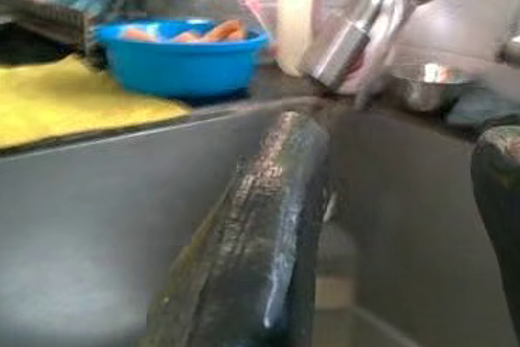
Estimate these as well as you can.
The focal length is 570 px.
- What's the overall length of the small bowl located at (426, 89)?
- 7.1 cm
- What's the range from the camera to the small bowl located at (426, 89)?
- 53.9 cm
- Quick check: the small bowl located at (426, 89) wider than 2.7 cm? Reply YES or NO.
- YES
